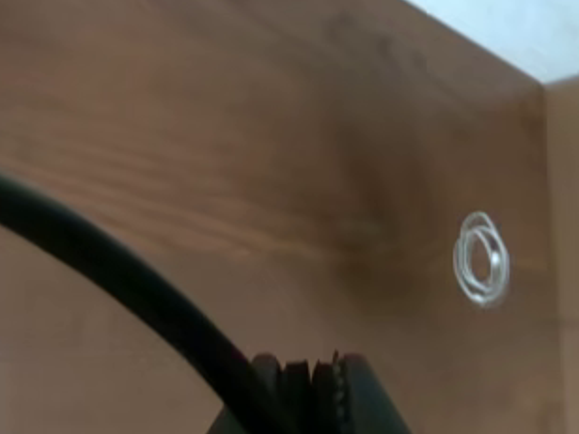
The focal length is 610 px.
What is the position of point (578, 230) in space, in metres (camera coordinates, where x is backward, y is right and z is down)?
(-0.982, 0.472, 0.021)

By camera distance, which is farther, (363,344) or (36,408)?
(363,344)

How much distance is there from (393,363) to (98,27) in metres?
0.458

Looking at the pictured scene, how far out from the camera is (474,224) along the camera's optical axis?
83.6cm

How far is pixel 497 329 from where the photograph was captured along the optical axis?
0.847 metres

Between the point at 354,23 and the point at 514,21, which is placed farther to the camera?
the point at 514,21

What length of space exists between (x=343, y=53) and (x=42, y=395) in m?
0.454

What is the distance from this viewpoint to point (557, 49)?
2.997 ft

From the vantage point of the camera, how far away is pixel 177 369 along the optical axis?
0.493 m

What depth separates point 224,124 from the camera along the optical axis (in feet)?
1.800

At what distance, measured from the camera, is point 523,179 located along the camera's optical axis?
955 mm

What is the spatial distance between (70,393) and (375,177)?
39.5cm

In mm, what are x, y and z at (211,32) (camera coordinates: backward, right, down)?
(-548, -70, -168)

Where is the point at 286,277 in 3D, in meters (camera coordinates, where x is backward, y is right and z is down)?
(-0.583, -0.002, 0.056)

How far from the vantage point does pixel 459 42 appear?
86.3 cm

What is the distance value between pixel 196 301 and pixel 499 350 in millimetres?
508

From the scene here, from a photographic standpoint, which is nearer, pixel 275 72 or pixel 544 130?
pixel 275 72

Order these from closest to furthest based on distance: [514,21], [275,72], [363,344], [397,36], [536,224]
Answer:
[275,72], [363,344], [397,36], [514,21], [536,224]

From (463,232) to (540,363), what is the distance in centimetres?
27.6

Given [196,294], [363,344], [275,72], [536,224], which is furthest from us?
[536,224]

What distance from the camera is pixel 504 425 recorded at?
835 millimetres

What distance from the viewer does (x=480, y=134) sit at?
0.873 m

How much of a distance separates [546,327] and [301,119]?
1.917 feet
